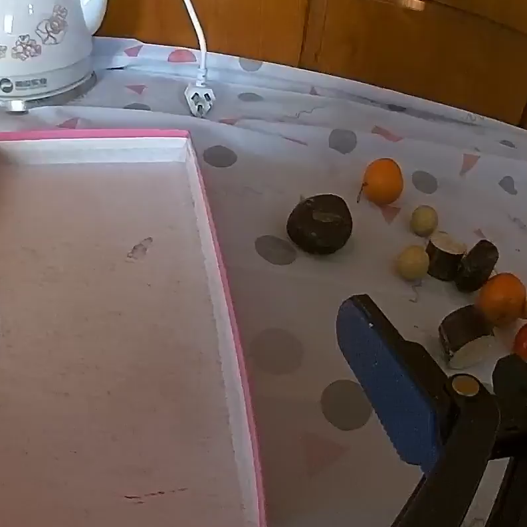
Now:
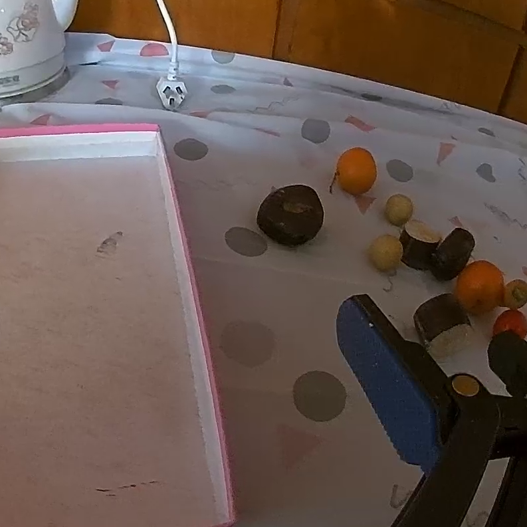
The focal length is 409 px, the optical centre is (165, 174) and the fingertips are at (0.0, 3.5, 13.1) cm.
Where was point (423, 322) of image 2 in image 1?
[448, 333]
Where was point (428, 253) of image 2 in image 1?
[453, 264]
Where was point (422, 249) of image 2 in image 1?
[447, 260]
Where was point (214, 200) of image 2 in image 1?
[244, 208]
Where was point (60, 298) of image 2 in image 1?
[87, 302]
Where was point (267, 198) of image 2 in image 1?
[297, 207]
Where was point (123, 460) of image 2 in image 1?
[148, 466]
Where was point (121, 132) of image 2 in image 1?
[150, 137]
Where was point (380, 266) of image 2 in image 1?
[406, 276]
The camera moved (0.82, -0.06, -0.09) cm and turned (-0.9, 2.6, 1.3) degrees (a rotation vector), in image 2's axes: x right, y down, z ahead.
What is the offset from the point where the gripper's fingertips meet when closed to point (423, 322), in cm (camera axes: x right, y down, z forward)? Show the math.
Same point in image 1: (448, 333)
Lens distortion: too large to triangulate
Depth by eye ≈ 20.2 cm
Right of the camera ≈ 15.8 cm
Down from the camera ≈ 9.1 cm
Offset = (right, down, depth) − fingertips = (15.8, 9.1, 20.2) − (0.0, 3.5, 13.1) = (15.8, 5.6, 7.1) cm
If I closed now, would that point be between the fingertips? no
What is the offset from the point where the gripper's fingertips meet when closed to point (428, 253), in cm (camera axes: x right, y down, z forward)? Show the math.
Same point in image 1: (453, 264)
Lens distortion: too large to triangulate
Depth by eye ≈ 25.7 cm
Right of the camera ≈ 19.7 cm
Down from the camera ≈ 6.0 cm
Offset = (right, down, depth) − fingertips = (19.7, 6.0, 25.7) − (0.0, 3.5, 13.1) = (19.7, 2.5, 12.6) cm
If I closed now, would that point be between the fingertips? no
